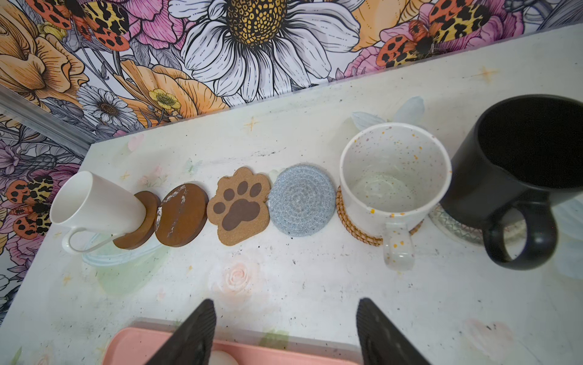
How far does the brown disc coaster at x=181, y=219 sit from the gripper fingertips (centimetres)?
approx. 31.8 cm
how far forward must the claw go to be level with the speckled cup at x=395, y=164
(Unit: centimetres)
approx. 16.6 cm
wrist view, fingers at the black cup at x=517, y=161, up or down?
up
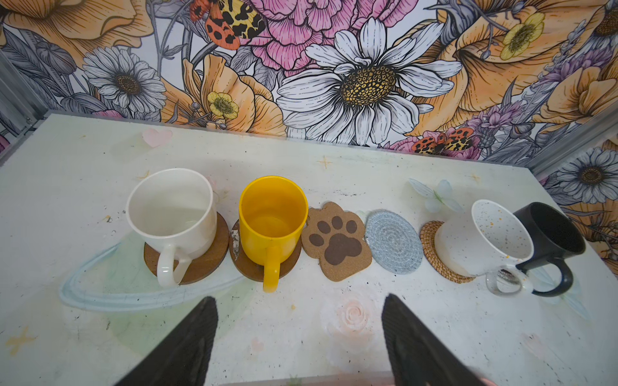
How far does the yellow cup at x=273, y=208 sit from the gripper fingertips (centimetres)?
approx. 23.4 cm
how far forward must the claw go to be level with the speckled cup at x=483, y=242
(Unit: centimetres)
approx. 16.7 cm
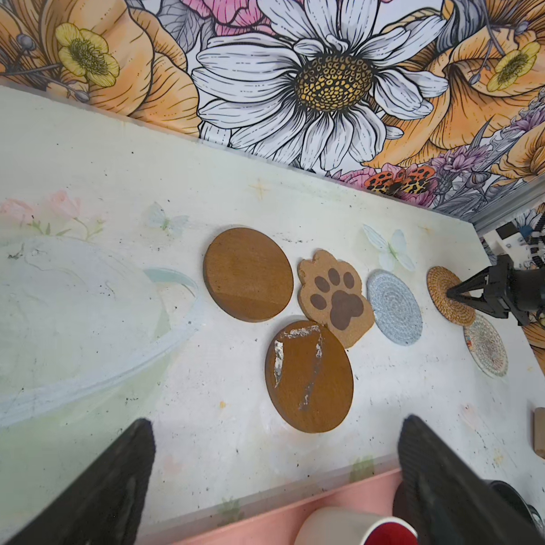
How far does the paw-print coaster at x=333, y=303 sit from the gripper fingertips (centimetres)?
approx. 31.7 cm
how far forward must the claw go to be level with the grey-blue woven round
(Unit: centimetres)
approx. 32.8 cm
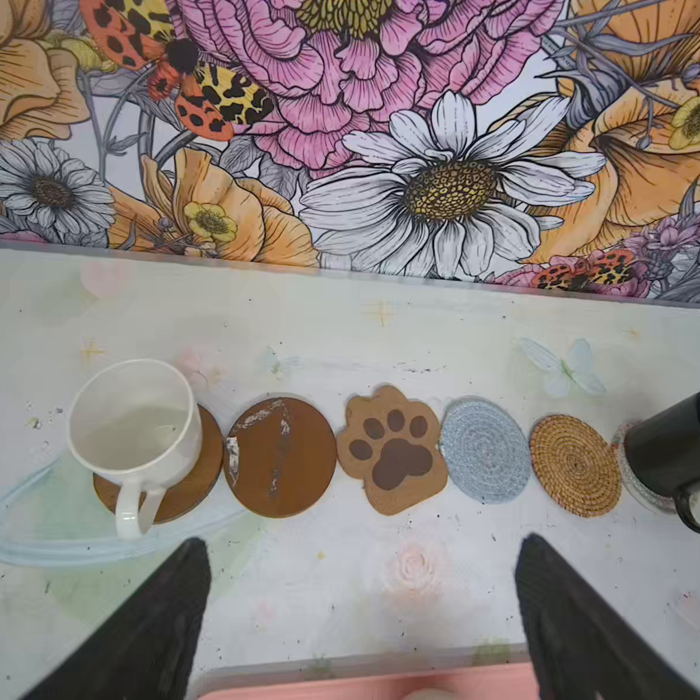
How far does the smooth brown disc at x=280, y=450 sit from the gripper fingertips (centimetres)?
approx. 31.1 cm
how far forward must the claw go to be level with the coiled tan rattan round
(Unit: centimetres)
approx. 28.4 cm
